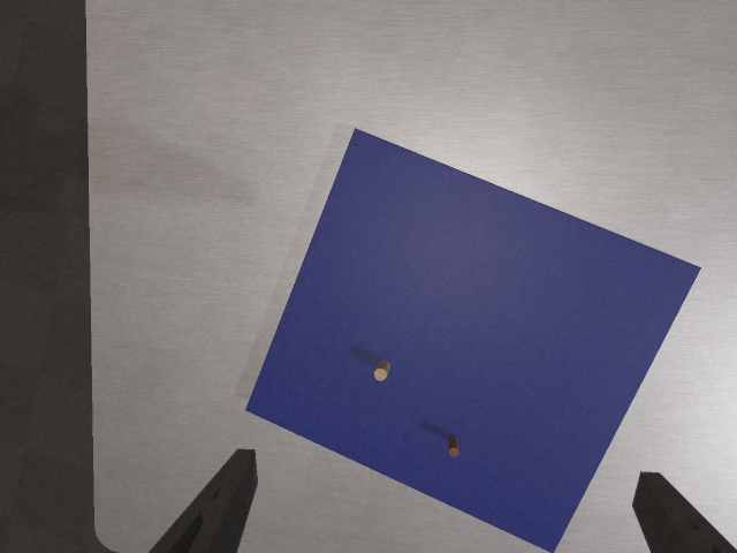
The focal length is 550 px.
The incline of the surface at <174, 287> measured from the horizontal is 0°.
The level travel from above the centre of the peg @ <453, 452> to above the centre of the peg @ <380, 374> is 1.9 inches.
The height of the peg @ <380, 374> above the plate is 0.6 inches.
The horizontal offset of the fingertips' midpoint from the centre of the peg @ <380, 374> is 1.3 inches.
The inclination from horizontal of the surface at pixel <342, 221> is 0°.
